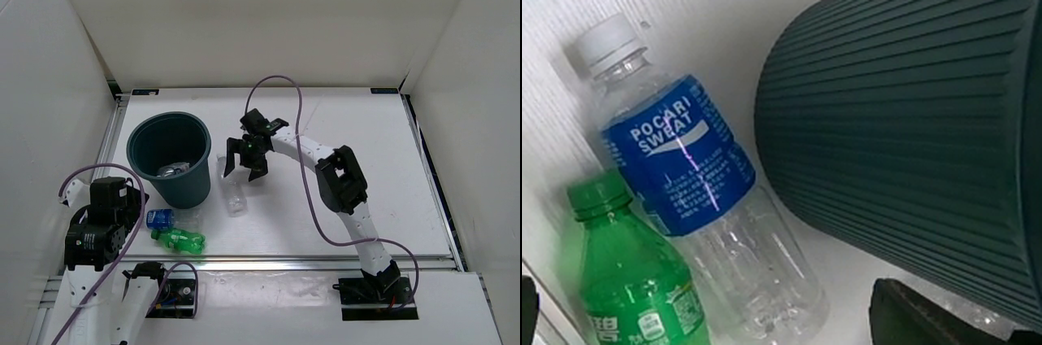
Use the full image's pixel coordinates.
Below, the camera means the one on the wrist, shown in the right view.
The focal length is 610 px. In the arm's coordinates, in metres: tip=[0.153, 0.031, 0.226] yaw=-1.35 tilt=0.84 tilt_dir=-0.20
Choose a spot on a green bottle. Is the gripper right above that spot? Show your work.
Green bottle: at (644, 325)
Spot straight below the gripper: (554, 200)
Error right in the image: about 0.033 m
Error up in the image: about -0.061 m
Image right, in the arm's axes = (cos(yaw), sin(yaw)) = (cos(-1.35), sin(-1.35)) = (0.219, -0.976)
Image up, in the arm's axes = (-sin(yaw), cos(yaw)) = (0.976, 0.219)
Move = error right * image right + error up * image up = 0.033 * (0.219, -0.976) + (-0.061) * (0.976, 0.219) = (-0.052, -0.046) m
Target = tip + move = (0.153, 0.031) + (-0.052, -0.046) = (0.101, -0.015) m
Distance to move = sqrt((-0.052)^2 + (-0.046)^2) = 0.069 m
Lined up (within 0.02 m)? 0.069 >= 0.02, so no
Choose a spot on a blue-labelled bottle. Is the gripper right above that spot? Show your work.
Blue-labelled bottle: at (686, 177)
Spot straight below the gripper: (554, 200)
Error right in the image: about 0.057 m
Error up in the image: about 0.016 m
Image right, in the arm's axes = (cos(yaw), sin(yaw)) = (cos(-1.35), sin(-1.35)) = (0.219, -0.976)
Image up, in the arm's axes = (-sin(yaw), cos(yaw)) = (0.976, 0.219)
Move = error right * image right + error up * image up = 0.057 * (0.219, -0.976) + 0.016 * (0.976, 0.219) = (0.028, -0.052) m
Target = tip + move = (0.153, 0.031) + (0.028, -0.052) = (0.181, -0.021) m
Distance to move = sqrt(0.028^2 + (-0.052)^2) = 0.059 m
Lined up (within 0.02 m)? 0.059 >= 0.02, so no
